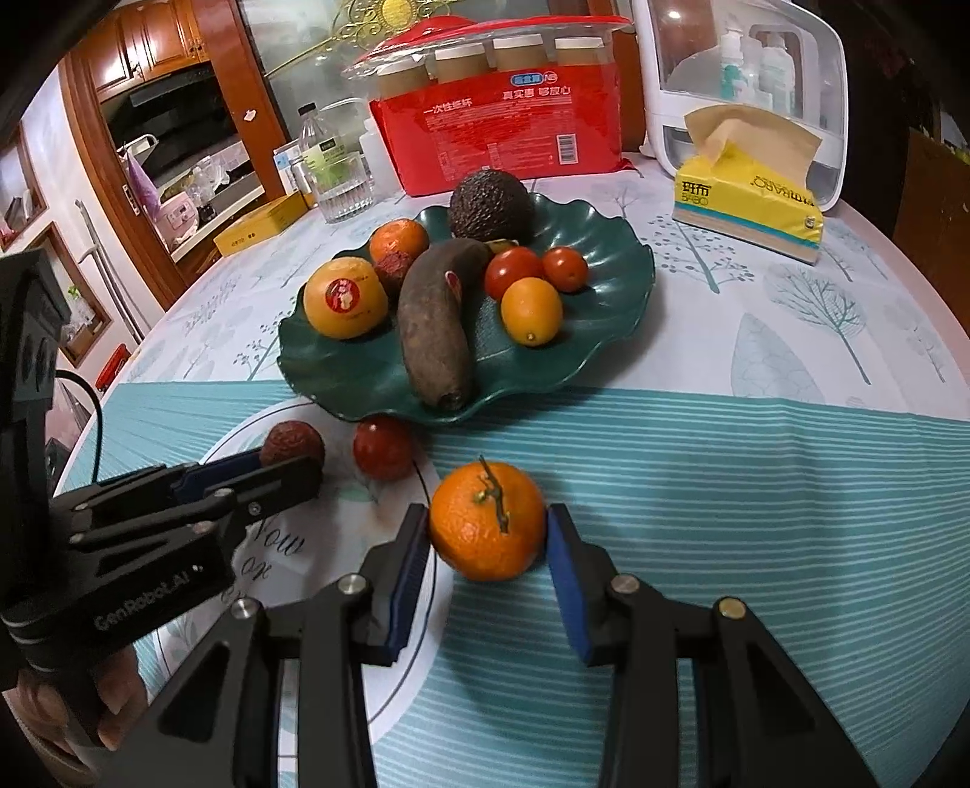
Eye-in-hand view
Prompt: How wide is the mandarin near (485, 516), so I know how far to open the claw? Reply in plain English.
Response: About 3.7 centimeters.

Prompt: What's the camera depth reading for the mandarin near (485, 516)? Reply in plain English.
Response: I'd say 10.8 centimeters.

